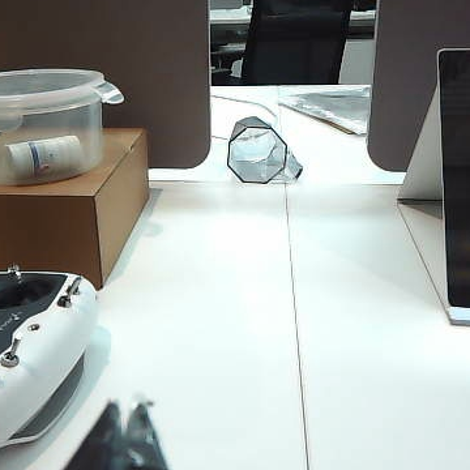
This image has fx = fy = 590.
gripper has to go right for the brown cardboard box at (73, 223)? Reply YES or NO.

NO

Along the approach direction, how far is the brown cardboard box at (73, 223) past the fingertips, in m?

0.376

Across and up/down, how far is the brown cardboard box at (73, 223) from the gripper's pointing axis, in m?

left 0.092 and down 0.200

